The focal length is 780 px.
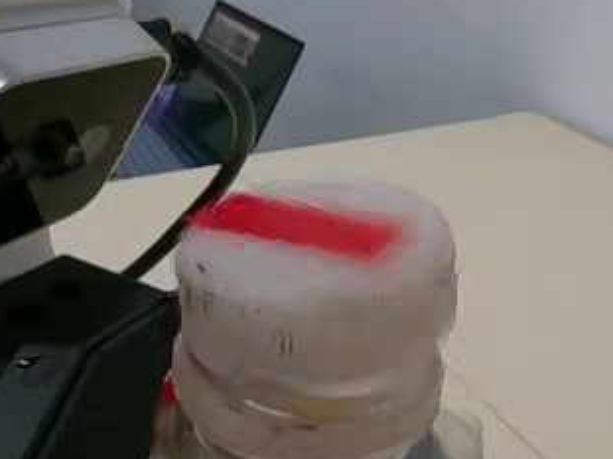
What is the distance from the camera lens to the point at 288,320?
99 millimetres

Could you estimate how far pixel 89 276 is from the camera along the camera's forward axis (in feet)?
0.521

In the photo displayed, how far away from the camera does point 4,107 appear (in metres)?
0.107

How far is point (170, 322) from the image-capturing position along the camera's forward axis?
9.7 cm

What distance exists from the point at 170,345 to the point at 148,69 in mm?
52

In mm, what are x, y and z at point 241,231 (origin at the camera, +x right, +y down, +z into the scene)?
(-9, 0, 113)

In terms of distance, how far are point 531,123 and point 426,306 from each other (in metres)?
0.814

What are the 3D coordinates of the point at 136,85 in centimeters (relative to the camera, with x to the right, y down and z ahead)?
(-2.8, -2.4, 13.0)

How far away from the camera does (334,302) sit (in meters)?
0.099

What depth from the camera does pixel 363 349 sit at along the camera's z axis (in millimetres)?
101

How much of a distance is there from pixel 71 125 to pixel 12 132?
0.041 ft

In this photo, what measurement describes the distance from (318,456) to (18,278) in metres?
0.079

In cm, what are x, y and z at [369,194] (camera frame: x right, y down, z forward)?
(1.0, -0.6, 12.6)

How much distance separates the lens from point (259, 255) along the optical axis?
0.352 feet

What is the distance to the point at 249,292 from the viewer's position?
0.330 ft

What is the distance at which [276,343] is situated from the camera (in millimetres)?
100
